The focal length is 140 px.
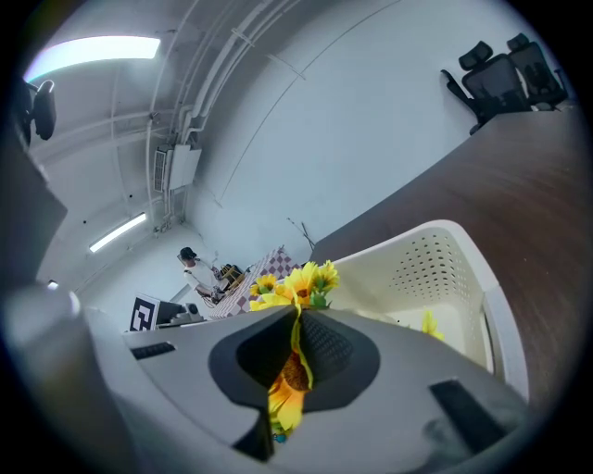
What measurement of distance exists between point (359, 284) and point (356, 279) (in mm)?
13

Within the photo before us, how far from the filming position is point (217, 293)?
166.0 cm

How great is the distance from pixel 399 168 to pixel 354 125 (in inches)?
26.78

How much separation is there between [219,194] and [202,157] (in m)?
0.804

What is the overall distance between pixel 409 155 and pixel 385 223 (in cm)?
141.8

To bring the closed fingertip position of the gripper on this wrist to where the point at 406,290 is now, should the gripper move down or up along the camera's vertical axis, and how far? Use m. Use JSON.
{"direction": "down", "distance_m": 0.022}

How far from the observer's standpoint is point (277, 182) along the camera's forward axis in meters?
1.920

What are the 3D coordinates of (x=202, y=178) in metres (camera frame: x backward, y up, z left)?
(-2.426, 1.168, 1.960)

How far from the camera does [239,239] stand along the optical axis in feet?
9.531

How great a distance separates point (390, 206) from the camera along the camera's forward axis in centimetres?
47.0

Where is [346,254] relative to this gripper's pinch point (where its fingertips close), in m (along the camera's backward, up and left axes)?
(-0.365, -0.013, -0.174)

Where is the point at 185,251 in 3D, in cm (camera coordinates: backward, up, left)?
(-156.3, -21.6, 149.4)

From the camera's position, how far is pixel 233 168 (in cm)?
206.3

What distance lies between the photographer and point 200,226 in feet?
10.899

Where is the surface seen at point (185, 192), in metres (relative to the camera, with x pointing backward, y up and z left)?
(-2.787, 1.048, 2.730)

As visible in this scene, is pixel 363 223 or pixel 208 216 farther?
pixel 208 216

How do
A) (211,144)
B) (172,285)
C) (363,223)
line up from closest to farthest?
(363,223), (211,144), (172,285)

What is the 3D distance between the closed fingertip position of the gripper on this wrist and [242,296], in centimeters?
115.2

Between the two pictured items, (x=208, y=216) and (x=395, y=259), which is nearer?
(x=395, y=259)

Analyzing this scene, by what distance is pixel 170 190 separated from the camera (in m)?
2.261

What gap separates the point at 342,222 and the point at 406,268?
1.815 meters

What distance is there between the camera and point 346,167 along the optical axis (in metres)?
1.489

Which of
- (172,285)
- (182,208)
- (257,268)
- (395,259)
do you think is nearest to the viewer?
(395,259)

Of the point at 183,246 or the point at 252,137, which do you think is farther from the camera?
the point at 183,246

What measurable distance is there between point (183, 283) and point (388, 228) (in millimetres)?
4196

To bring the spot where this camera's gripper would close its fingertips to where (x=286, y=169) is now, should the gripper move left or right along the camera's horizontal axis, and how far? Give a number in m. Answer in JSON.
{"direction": "left", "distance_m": 0.146}

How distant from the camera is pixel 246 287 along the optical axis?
1.215 m
